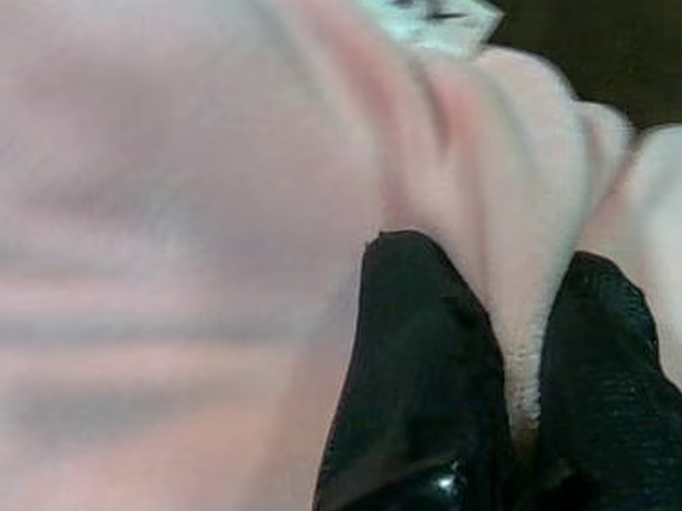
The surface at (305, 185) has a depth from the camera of 4 in.
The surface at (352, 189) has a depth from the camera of 4 in.
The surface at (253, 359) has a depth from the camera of 4 in.
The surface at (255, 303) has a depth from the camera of 4 in.
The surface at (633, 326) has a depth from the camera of 3 in.
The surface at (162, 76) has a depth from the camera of 4 in.
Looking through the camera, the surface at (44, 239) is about 4 in away.
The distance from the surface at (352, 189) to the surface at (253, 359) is 1 in.
